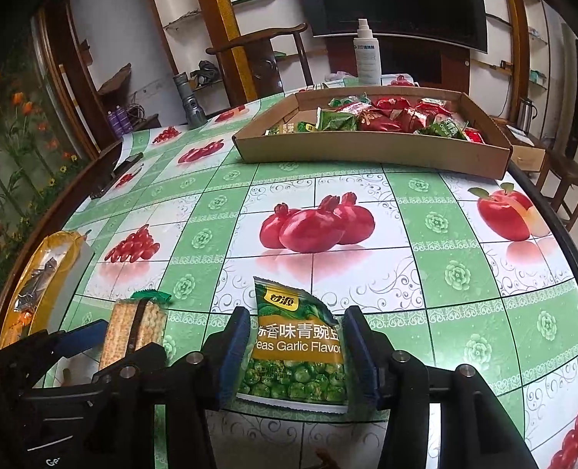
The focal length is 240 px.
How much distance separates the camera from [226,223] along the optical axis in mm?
206

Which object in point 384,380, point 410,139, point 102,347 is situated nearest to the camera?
point 384,380

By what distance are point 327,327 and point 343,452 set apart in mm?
65

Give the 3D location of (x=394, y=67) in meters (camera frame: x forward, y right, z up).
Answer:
(1.150, 0.673, 1.110)

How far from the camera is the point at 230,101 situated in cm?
131.5

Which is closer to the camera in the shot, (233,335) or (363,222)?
(233,335)

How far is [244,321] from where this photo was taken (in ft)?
0.34

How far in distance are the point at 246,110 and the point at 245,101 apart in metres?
1.00

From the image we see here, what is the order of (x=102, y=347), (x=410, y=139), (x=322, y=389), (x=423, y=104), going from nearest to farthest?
(x=322, y=389) → (x=102, y=347) → (x=410, y=139) → (x=423, y=104)

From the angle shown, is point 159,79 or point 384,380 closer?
point 384,380

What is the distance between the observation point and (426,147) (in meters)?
0.18

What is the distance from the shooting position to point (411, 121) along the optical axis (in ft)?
0.71

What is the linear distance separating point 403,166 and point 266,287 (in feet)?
0.61

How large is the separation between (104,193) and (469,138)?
629 millimetres

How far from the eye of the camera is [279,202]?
211 millimetres

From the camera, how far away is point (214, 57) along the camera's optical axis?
114.9cm

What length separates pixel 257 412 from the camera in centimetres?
9.5

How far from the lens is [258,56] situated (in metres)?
0.84

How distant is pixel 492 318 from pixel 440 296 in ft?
0.13

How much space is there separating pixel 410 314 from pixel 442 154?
0.507 feet

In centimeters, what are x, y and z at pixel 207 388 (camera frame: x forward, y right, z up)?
(6.0, -2.6, -4.8)

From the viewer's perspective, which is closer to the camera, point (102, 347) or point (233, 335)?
point (233, 335)

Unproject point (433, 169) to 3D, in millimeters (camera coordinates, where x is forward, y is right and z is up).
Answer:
(202, 145, 68)
